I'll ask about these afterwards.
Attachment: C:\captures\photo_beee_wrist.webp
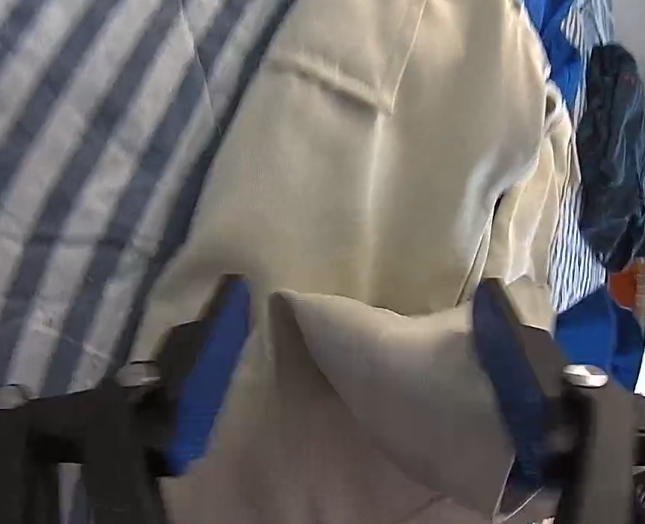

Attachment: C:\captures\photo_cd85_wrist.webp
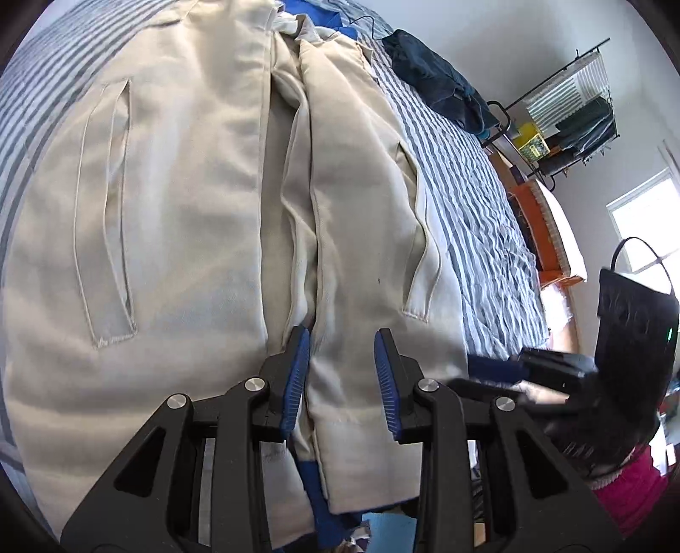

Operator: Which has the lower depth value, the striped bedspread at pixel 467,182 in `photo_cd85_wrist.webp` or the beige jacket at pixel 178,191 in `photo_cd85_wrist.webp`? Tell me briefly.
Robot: The beige jacket.
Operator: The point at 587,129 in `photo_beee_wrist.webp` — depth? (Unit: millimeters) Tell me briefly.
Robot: Around 496 millimeters.
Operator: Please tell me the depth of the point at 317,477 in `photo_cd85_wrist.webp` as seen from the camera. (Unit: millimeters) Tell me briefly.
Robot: About 99 millimeters from the camera.
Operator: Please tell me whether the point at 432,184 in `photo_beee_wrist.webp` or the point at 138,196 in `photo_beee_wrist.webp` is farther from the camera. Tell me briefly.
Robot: The point at 432,184 in `photo_beee_wrist.webp`, I'd say.
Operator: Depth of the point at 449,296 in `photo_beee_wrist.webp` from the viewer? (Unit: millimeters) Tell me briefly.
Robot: Estimated at 221 millimeters.
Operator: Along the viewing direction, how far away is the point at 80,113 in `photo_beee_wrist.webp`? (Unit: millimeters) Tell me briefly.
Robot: Approximately 124 millimeters.
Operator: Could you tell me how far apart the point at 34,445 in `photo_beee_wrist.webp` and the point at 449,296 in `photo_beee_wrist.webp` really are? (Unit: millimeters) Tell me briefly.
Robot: About 194 millimeters apart.
